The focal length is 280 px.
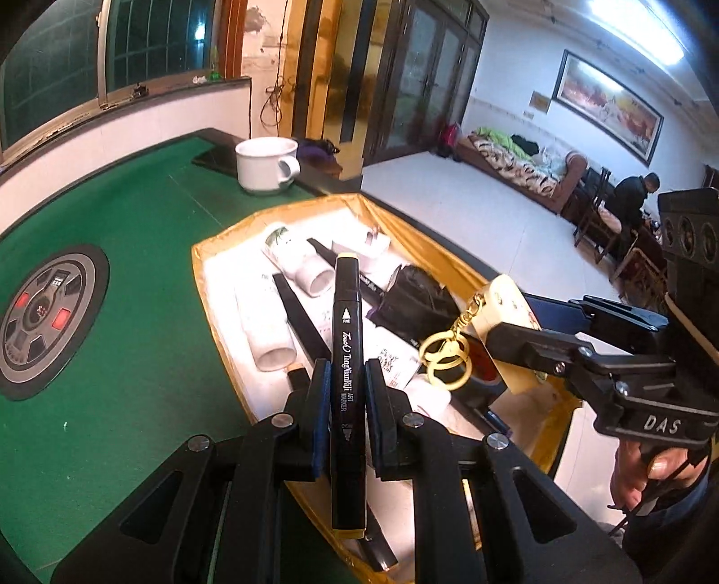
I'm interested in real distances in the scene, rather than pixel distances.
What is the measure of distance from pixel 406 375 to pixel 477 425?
6.8 centimetres

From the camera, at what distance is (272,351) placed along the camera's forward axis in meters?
0.164

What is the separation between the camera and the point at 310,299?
232 mm

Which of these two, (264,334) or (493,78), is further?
(493,78)

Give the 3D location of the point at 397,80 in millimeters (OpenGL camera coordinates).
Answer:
(493, 2040, -2011)

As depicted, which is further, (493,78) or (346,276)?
(493,78)

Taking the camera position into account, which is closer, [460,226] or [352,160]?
[352,160]

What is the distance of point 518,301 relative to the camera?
5.11 inches

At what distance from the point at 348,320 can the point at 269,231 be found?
0.490 feet

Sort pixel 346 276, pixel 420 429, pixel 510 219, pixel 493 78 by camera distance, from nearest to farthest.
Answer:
pixel 420 429
pixel 346 276
pixel 510 219
pixel 493 78

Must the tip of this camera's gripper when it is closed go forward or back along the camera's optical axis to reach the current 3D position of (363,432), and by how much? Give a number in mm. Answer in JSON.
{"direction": "back", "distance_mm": 30}

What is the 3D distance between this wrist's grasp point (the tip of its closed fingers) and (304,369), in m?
0.054

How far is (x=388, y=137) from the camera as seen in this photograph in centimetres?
248.1

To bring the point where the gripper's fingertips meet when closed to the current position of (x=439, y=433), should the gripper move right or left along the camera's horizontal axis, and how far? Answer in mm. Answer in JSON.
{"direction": "right", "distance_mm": 27}

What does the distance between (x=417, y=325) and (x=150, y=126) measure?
1.394 meters

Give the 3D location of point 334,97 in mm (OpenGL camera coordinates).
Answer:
(-61, 1063, -1207)

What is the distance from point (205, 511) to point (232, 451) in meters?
0.023

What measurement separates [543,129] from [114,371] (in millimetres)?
4805

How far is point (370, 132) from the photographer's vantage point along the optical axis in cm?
222.3

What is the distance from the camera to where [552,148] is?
2.835 metres

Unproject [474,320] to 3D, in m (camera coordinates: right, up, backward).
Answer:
(0.063, -0.012, -0.126)

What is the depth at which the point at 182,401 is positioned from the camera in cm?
16.1

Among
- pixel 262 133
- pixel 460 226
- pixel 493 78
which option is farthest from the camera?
pixel 493 78

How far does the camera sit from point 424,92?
7.995 feet

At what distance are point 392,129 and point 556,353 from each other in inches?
116.59

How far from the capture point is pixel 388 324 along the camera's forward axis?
0.208m

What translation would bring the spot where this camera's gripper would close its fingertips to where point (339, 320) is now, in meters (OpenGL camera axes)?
(-0.003, 0.023, -0.002)
